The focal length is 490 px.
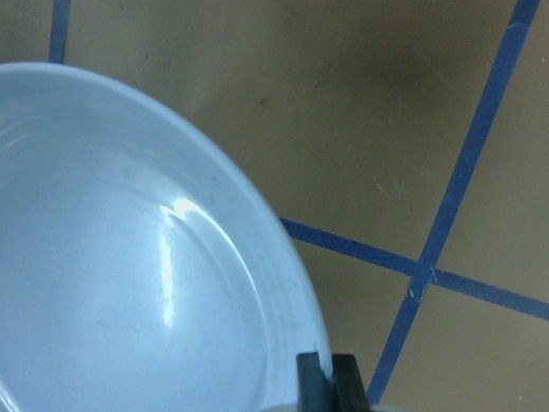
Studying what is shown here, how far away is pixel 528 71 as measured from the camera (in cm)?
23.6

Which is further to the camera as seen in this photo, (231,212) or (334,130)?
(334,130)

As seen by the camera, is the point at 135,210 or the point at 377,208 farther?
the point at 377,208

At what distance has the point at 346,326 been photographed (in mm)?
291

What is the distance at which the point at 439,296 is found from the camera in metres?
0.273

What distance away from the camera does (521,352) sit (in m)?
0.272

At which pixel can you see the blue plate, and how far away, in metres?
[87,273], 0.186 metres

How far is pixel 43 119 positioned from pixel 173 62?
0.122 m

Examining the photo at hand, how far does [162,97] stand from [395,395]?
0.736 ft

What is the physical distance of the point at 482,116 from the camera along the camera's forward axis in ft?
0.806

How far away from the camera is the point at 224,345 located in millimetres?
179

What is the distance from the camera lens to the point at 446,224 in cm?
26.3

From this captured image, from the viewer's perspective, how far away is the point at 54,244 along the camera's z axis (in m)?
0.186

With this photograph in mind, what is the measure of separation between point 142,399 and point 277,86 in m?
0.166

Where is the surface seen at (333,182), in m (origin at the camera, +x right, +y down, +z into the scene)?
(0.033, -0.013, 0.271)

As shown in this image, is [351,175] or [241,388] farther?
[351,175]

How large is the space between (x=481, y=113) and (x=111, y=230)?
18.5 cm

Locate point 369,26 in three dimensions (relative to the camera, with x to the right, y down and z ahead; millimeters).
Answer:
(48, -90, 246)
